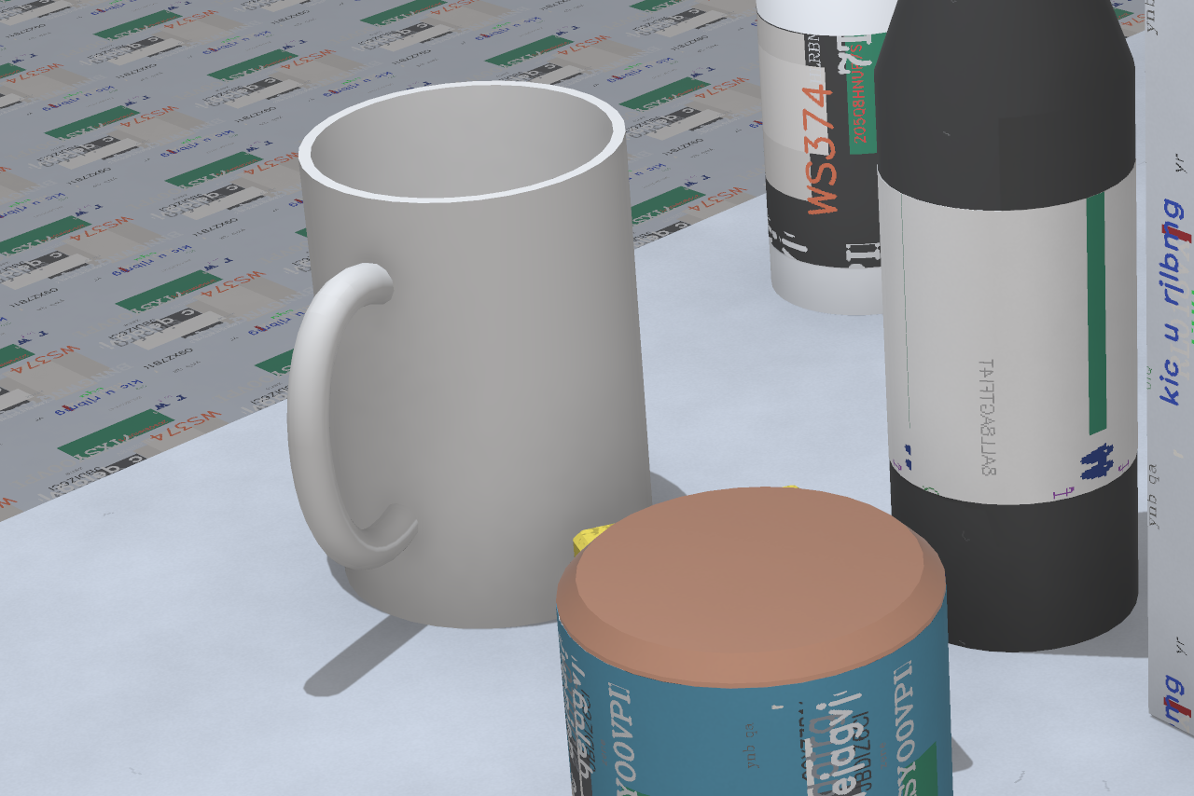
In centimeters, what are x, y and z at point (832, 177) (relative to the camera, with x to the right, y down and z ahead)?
(6.7, -6.3, 103.1)

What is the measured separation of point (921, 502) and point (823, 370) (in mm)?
158

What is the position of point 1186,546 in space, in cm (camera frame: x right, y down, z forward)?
(13.1, 3.3, 80.5)

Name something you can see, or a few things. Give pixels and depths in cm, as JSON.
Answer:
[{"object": "mug", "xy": [467, 347], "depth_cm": 86.1}]

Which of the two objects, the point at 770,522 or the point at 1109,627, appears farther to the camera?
the point at 1109,627

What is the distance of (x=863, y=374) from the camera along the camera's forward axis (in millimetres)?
1012

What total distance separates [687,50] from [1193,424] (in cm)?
258.1

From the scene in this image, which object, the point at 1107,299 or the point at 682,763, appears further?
the point at 1107,299

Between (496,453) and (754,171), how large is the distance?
2211 mm

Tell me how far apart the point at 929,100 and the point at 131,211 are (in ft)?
7.634

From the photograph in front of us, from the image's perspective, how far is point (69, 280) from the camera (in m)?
2.963

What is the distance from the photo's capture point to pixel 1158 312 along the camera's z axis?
0.788 m

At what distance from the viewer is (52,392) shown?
9.075 feet

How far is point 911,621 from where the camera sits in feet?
2.182

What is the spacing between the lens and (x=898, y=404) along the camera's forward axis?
0.858m

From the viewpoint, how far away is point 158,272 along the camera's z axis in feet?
9.724

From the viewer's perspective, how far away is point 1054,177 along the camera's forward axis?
814 millimetres
